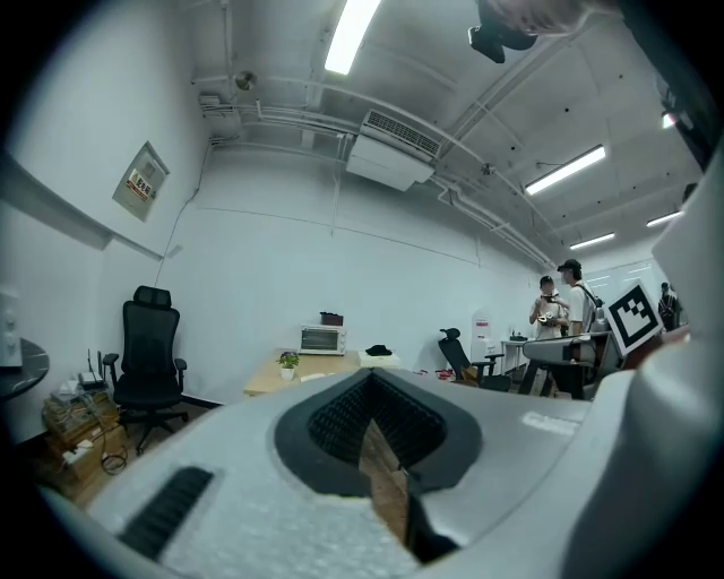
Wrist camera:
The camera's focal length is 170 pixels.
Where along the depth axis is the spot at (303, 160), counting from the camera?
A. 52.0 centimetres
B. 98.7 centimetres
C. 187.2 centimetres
C
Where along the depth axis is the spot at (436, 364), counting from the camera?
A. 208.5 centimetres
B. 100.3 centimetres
A
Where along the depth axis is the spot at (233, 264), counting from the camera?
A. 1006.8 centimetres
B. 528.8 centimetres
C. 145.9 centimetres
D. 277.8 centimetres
C
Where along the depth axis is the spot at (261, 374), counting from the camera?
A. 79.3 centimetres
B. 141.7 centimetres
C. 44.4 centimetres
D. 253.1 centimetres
A
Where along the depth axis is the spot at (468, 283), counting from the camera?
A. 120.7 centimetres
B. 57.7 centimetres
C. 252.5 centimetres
C
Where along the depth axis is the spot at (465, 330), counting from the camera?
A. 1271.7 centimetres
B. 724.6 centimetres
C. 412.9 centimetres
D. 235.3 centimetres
D
